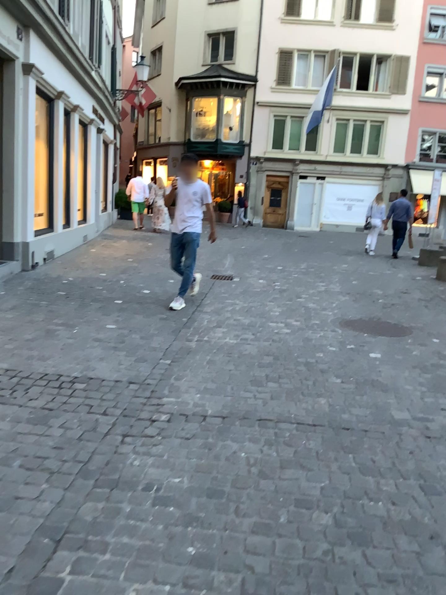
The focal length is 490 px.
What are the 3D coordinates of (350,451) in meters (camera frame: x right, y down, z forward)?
(0.68, 0.84, 2.61)

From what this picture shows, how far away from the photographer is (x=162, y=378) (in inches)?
139

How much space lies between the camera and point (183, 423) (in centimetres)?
286

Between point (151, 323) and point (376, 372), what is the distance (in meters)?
2.19

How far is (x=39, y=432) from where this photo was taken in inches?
104

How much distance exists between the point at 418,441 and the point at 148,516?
1571mm

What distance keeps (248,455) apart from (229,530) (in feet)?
1.92

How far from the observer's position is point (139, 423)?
2.83 m

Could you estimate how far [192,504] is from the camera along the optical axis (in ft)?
6.90

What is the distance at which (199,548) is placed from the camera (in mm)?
1838

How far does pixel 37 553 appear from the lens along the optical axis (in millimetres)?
1781

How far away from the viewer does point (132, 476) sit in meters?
2.29

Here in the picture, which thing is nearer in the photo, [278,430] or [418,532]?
[418,532]

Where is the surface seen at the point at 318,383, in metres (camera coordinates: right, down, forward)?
(0.69, 0.66, 3.55)

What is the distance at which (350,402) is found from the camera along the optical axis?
325 centimetres

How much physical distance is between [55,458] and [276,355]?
2157 millimetres

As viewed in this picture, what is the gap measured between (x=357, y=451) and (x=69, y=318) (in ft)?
10.3

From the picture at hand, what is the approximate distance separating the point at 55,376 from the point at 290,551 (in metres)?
2.12

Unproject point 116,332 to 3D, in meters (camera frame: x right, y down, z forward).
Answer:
(-0.96, 0.38, 4.50)
